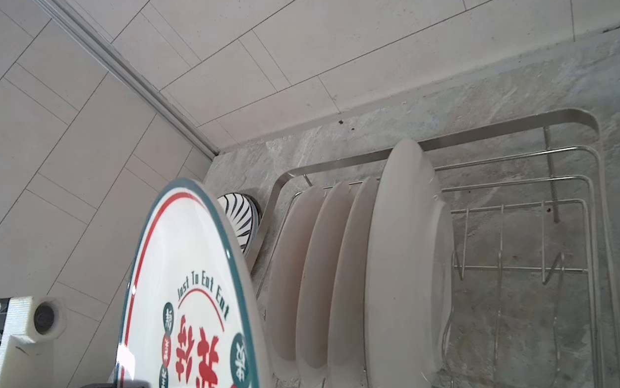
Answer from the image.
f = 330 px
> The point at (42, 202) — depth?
59.4 centimeters.
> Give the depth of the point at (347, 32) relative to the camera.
53.6 centimeters.
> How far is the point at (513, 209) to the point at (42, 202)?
76.7 centimeters.
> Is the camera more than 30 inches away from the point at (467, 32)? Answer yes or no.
No.
